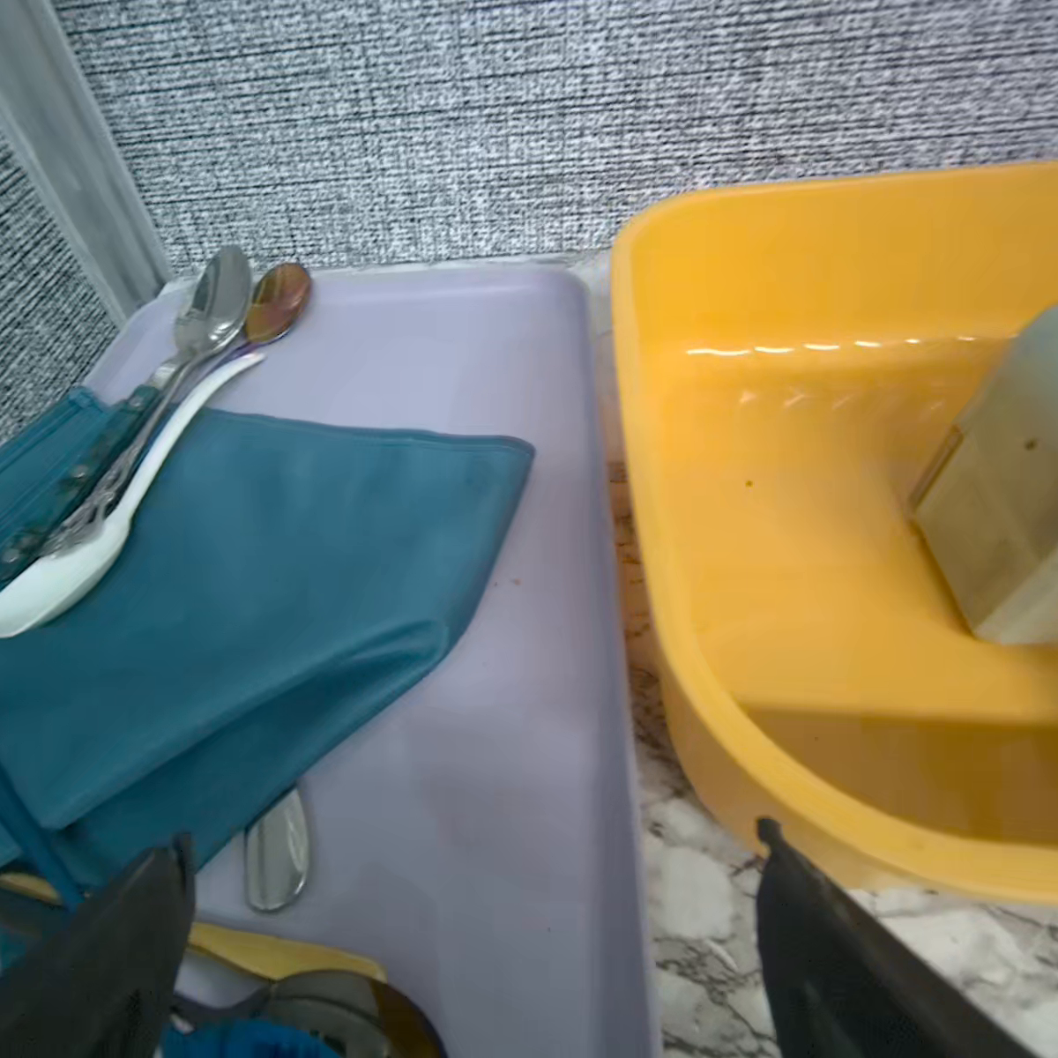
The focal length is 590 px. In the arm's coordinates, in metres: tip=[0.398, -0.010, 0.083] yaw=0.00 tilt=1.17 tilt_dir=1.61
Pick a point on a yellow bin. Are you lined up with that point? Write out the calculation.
Yellow bin: pixel (822, 310)
Where the gripper would land if lowered straight down: (484, 949)
Error right in the image ≈ 0.161 m
Error up in the image ≈ 0.223 m
Image right, in the arm's axes = (cos(yaw), sin(yaw)) = (cos(0.00), sin(0.00)) = (1.000, 0.000)
Image up, in the arm's axes = (-sin(yaw), cos(yaw)) = (0.000, 1.000)
Move = error right × image right + error up × image up = 0.161 × (1.000, 0.000) + 0.223 × (0.000, 1.000) = (0.161, 0.223) m
New position = tip + move = (0.398, -0.010) + (0.161, 0.223) = (0.559, 0.213) m
Length of the move = √(0.161² + 0.223²) = 0.275 m
Lined up (within 0.02 m)? 0.275 ≥ 0.02, so no
